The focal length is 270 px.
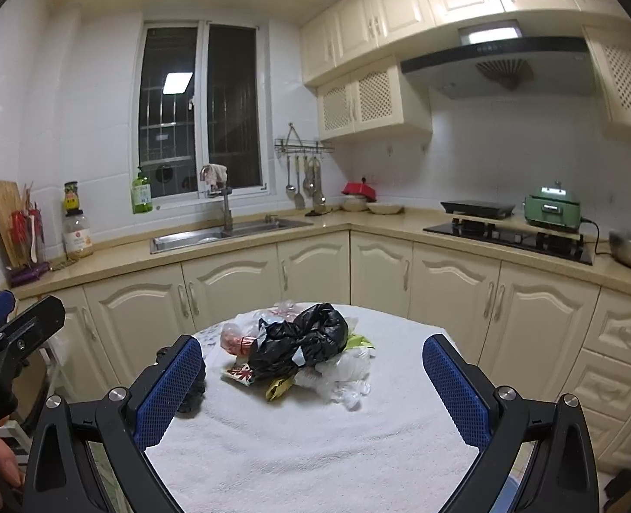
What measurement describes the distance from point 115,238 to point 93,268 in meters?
0.480

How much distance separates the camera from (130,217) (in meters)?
1.180

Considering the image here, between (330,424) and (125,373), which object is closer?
(330,424)

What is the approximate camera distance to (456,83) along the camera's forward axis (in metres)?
0.954

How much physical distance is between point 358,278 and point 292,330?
1.013m

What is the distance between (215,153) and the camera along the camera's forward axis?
1.460 metres

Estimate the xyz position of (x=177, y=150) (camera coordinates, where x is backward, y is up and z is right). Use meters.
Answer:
(-1.330, 0.625, -0.810)

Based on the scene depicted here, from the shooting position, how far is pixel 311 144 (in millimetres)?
1688

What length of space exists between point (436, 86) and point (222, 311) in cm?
146.2

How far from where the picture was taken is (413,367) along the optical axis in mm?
373

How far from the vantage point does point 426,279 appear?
994mm

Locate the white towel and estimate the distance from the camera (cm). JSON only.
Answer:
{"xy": [316, 452], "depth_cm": 23.9}

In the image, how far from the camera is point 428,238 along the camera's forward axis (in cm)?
94.6

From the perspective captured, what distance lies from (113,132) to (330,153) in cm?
140.7

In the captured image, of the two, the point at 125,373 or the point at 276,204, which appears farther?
the point at 276,204

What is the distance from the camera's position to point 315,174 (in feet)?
5.662

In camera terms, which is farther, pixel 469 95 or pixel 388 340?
pixel 469 95

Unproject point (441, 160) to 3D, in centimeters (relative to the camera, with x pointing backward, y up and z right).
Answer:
(-131.9, 54.0, 71.2)
